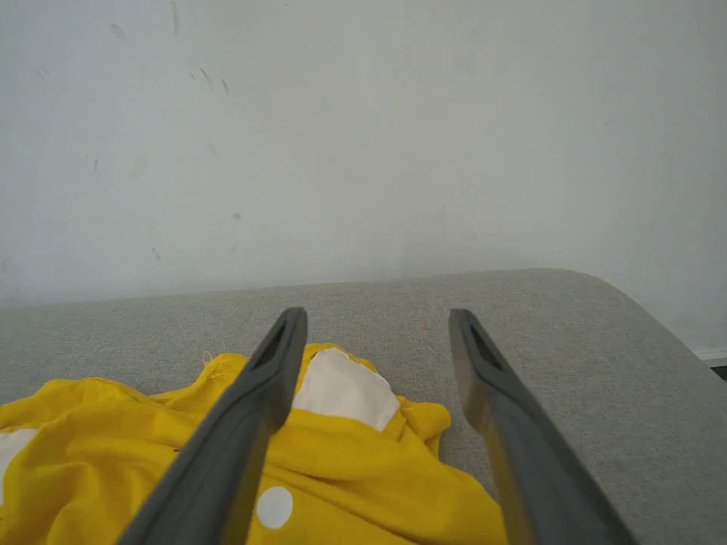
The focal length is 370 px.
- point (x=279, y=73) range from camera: 40.4 centimeters
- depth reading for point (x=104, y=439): 22.1 centimeters
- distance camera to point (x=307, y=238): 50.7 centimeters
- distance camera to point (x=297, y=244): 51.1 centimeters
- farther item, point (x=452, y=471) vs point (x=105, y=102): point (x=105, y=102)
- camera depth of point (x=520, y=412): 7.3 centimeters
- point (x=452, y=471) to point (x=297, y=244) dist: 37.4 centimeters
